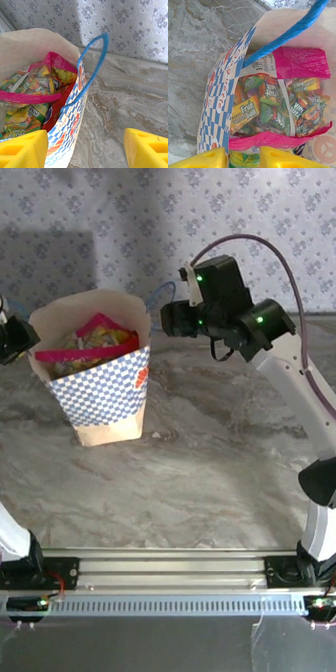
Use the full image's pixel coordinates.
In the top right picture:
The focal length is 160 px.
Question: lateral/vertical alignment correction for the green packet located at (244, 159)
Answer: 0.4 centimeters right, 10.3 centimeters down

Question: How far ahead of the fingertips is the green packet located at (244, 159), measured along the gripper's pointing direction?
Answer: 9.0 centimeters

